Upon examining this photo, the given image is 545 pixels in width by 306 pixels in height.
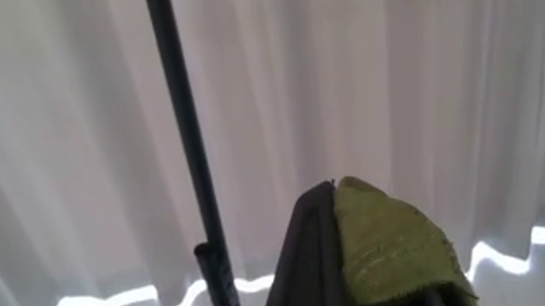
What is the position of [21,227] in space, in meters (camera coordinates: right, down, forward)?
(-0.614, 0.186, 1.404)

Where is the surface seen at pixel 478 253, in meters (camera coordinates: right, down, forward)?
(0.560, 0.270, 1.480)

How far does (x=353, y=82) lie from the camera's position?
1.25 meters

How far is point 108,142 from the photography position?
126.1cm

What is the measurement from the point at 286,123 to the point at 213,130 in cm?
16.3

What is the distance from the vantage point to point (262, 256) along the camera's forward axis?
4.913 ft

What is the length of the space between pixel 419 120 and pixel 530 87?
0.25m

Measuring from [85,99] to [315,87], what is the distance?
0.48m

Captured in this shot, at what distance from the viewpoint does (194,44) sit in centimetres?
117.8

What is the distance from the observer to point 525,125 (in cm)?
130.1

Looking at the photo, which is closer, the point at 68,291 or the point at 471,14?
the point at 471,14

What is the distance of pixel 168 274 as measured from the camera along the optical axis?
1.48 metres

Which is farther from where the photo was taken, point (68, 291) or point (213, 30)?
point (68, 291)

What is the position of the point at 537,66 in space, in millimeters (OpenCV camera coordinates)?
(575, -185, 1221)

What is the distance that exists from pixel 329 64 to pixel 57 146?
2.050ft

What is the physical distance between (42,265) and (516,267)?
1.25 metres

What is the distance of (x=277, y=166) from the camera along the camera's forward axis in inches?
53.01

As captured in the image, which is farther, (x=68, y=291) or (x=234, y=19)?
(x=68, y=291)

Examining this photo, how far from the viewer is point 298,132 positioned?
1.28 metres

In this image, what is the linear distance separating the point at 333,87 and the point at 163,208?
509 millimetres

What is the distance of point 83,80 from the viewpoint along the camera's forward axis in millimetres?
1189
